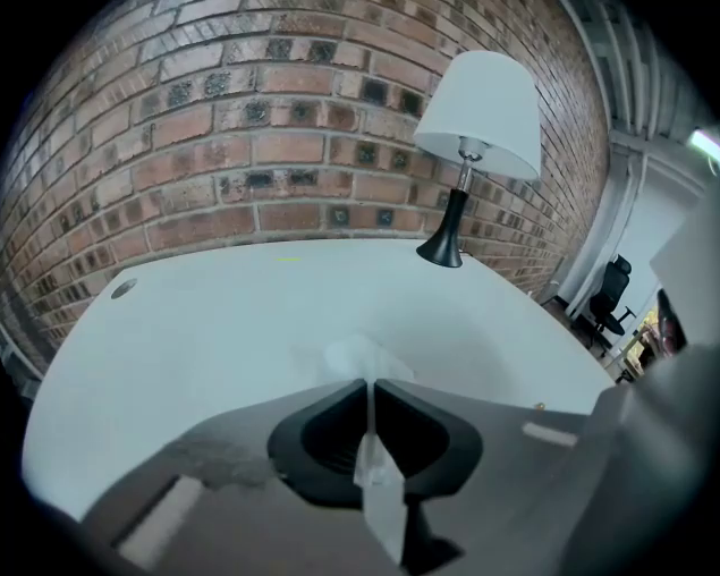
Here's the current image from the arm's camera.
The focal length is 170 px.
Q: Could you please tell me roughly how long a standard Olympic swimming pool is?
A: A standard Olympic swimming pool is 50 metres long.
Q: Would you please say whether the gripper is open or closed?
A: The gripper looks closed, with its two dark fingertips nearly touching.
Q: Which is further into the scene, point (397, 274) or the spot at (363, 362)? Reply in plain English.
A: In this photo, of point (397, 274) and the spot at (363, 362), the more distant one is point (397, 274).
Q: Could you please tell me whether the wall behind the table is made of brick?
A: Yes, the wall behind the table is made of brick.
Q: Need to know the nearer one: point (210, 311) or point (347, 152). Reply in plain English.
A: Of point (347, 152) and point (210, 311), the one nearer the lens is point (210, 311).
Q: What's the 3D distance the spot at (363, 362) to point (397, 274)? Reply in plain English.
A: The segment joining the spot at (363, 362) and point (397, 274) has a length of 15.3 cm.
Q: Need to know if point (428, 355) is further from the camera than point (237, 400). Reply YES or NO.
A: YES.
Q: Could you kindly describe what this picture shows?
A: A gripper reaches over a white tabletop with a lamp on it, beside a brick wall, with a black office chair in the background on the right.
